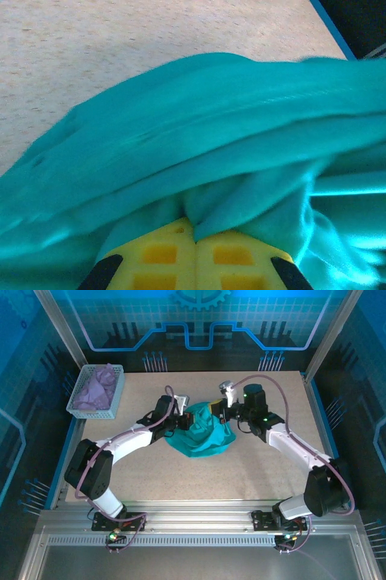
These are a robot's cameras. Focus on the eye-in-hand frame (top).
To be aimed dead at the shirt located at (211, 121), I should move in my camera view up.
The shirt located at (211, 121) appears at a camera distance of 85 millimeters.
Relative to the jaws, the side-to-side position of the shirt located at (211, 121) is 5 millimeters right.
